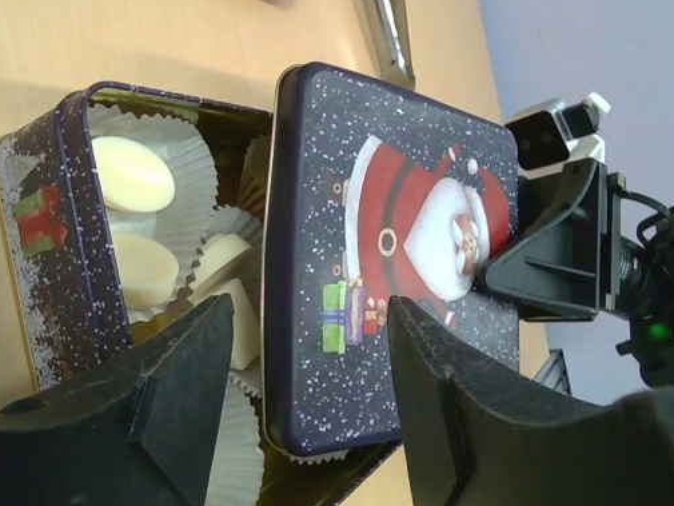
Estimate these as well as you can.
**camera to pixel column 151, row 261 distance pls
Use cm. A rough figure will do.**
18 centimetres

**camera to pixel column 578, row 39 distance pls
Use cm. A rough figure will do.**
76 centimetres

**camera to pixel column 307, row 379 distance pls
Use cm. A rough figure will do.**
20 centimetres

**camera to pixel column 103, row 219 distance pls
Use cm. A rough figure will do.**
14 centimetres

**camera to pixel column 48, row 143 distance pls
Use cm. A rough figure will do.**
15 centimetres

